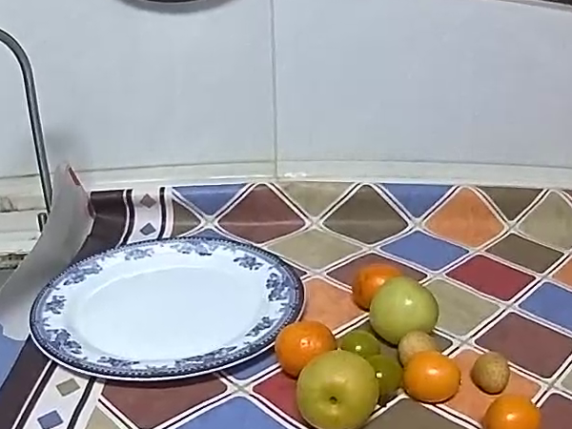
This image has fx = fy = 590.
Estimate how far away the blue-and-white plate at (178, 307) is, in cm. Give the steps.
Actual size: about 21.6 cm
Edge pixels: (30, 328), (301, 290)
Apparent size = sqrt((301 - 30)^2 + (328 - 290)^2) = 274 px
Depth = focal length * actual size / apparent size = 590 * 21.6 / 274 = 46.5 cm
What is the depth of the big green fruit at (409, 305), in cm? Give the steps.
Actual size: about 4.7 cm
Edge pixels: (371, 319), (433, 297)
Apparent size = sqrt((433 - 371)^2 + (319 - 297)^2) = 66 px
Depth = focal length * actual size / apparent size = 590 * 4.7 / 66 = 42.0 cm
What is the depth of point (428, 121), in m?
0.58
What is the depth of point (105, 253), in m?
0.55
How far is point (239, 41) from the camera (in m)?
0.55
